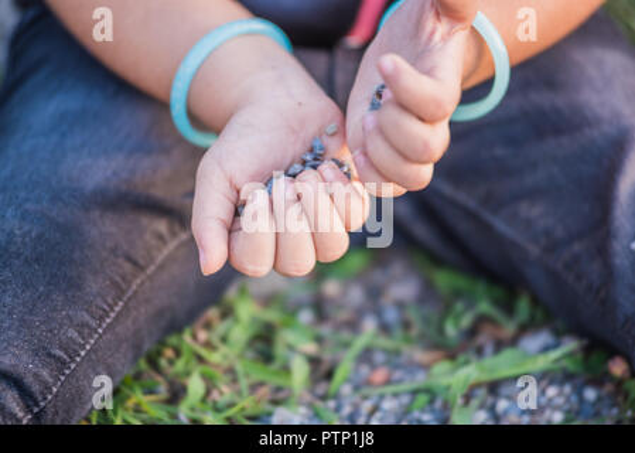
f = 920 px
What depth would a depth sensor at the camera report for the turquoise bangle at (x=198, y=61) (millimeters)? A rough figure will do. Around 384 mm.
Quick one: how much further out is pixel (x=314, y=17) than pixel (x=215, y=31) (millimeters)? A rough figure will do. Around 63 mm.
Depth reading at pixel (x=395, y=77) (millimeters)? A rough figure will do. Around 301 mm.
